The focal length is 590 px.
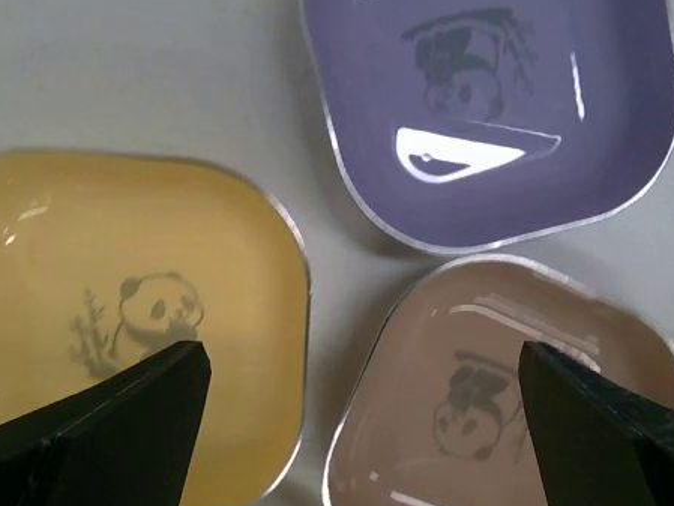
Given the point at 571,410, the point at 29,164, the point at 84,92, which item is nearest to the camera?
the point at 571,410

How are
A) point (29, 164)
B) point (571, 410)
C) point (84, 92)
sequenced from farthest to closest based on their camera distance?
point (84, 92) > point (29, 164) > point (571, 410)

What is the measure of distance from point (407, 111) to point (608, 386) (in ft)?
0.571

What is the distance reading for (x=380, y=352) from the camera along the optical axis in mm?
242

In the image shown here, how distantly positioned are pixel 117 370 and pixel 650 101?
0.825 ft

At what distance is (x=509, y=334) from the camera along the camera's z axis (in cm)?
26.1

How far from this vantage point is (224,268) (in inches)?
10.02

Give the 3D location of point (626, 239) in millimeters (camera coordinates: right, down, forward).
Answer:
(136, -6, 265)

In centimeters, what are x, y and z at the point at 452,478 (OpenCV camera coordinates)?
(5.4, 10.6, 26.6)

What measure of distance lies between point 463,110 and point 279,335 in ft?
0.411

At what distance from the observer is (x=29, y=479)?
0.257 ft

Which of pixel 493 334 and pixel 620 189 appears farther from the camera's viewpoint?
pixel 493 334

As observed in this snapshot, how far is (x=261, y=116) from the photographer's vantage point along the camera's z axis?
25.2 cm

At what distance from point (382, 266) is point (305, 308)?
49 mm

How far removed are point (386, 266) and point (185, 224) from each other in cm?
8.7

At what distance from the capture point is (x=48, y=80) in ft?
0.810

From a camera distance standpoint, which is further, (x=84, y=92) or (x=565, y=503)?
(x=84, y=92)

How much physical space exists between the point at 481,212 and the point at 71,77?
176 millimetres

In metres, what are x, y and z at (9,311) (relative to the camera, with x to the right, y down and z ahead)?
(-0.135, 0.025, 0.251)

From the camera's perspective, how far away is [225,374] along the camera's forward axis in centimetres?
25.8

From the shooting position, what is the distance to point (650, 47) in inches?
9.26

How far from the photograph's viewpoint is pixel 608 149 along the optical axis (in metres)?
0.248

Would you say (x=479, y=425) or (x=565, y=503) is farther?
(x=479, y=425)
